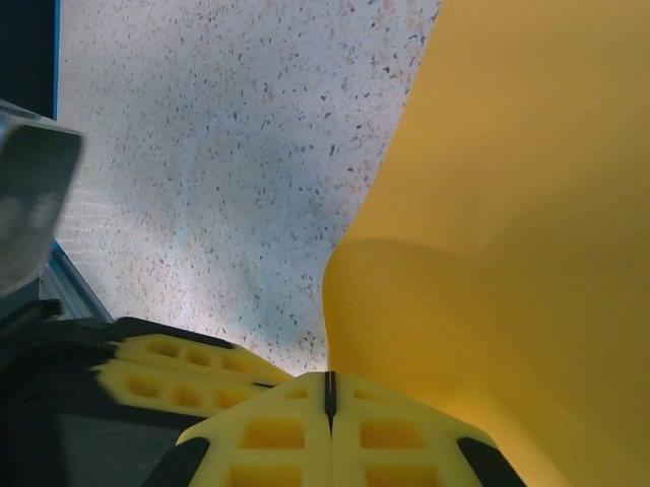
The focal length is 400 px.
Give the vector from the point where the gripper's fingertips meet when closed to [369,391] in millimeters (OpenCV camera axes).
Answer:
(7, -6, -14)

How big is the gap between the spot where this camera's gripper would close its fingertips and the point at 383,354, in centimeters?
5.3

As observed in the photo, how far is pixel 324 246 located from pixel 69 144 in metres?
0.092

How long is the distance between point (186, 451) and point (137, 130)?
28.9cm

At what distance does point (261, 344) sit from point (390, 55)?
0.139 m

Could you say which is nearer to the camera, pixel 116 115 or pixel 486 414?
pixel 486 414

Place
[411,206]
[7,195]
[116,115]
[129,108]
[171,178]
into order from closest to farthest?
1. [7,195]
2. [411,206]
3. [171,178]
4. [129,108]
5. [116,115]

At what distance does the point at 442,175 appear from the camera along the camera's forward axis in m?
0.123

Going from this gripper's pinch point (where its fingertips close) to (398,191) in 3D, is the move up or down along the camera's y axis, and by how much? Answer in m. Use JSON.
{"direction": "up", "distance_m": 0.054}

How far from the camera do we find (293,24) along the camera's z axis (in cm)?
16.9

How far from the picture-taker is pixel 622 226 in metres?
0.091

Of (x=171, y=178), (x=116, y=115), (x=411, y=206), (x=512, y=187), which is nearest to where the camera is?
(x=512, y=187)

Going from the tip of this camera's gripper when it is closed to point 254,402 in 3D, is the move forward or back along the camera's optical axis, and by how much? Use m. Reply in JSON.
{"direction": "back", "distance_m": 0.019}

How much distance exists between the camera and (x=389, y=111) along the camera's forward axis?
137 millimetres

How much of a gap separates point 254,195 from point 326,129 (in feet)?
0.180

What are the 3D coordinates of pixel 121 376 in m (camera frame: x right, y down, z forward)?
(-0.053, 0.033, 0.102)

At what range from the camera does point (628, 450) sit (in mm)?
93

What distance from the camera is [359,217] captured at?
147 millimetres

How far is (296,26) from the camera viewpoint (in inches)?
6.63

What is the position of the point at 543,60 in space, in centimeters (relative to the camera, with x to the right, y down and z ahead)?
(5.5, -4.8, 10.0)

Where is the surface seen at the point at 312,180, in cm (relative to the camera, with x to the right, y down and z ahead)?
(-0.6, -2.8, 16.5)

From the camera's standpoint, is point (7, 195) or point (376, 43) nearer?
point (7, 195)

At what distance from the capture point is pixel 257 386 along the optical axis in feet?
0.385

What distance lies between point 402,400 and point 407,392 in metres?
0.067

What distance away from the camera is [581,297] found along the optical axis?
98 millimetres

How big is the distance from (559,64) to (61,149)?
129mm

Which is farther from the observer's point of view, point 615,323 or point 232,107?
point 232,107
